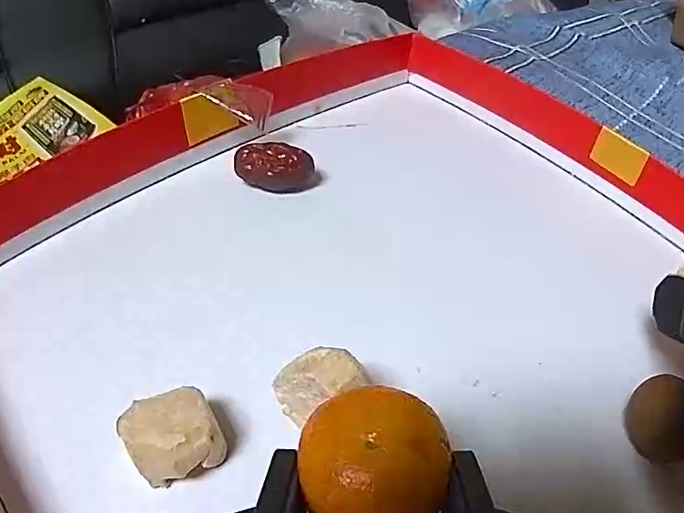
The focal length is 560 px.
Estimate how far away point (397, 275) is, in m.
0.187
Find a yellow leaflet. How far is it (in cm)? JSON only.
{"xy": [18, 141], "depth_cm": 64.2}
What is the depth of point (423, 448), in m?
0.105
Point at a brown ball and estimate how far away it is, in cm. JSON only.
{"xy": [665, 416], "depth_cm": 13.7}
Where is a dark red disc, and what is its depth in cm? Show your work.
Location: (273, 166)
Opposite edges: (233, 168), (315, 168)
Apparent span = 315 - 233 = 82 px
Real span ~ 3.1 cm
Depth = focal length * real span / apparent span = 560 * 3.1 / 82 = 21.2 cm
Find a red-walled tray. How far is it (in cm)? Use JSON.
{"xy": [495, 215], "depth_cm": 21.3}
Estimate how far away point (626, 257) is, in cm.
20.5
